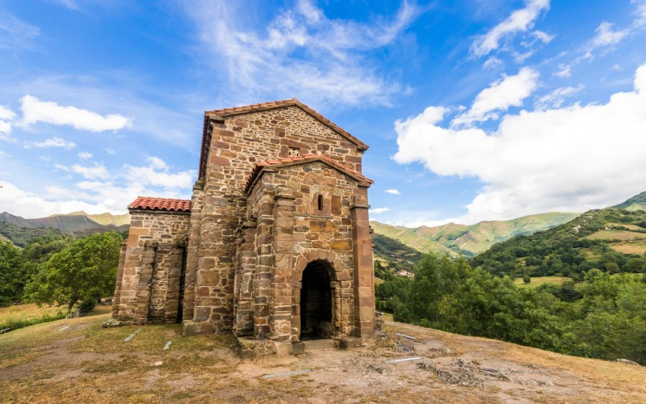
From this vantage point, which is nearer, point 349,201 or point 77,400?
point 77,400

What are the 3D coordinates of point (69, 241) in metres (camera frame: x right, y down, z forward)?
(-52.34, 8.26, 59.03)

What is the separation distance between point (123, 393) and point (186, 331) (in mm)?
5565

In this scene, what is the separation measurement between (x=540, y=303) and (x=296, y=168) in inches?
1135

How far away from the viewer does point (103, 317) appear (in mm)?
18953

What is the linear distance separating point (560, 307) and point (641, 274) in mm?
27130

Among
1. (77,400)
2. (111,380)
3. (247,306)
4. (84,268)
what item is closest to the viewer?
(77,400)

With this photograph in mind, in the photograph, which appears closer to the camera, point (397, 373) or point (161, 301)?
point (397, 373)

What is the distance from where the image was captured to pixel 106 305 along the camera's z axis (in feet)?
108

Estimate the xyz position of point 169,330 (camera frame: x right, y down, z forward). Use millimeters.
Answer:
(-6815, 5670, 12648)

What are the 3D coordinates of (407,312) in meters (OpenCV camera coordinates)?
(10.91, 14.25, 36.91)

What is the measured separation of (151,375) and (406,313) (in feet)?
115

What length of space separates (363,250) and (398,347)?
3.40 metres

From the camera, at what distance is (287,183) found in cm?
992

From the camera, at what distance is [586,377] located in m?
7.04

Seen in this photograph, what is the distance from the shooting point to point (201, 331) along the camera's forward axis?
11.3m

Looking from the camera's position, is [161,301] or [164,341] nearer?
[164,341]

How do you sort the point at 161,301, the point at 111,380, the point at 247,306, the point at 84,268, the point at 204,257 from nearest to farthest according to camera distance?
the point at 111,380 → the point at 247,306 → the point at 204,257 → the point at 161,301 → the point at 84,268

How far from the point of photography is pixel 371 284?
10102 mm

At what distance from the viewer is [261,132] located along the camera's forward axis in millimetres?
13430

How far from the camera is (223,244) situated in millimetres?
12109

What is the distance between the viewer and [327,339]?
9.73 metres

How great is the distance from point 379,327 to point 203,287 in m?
7.31
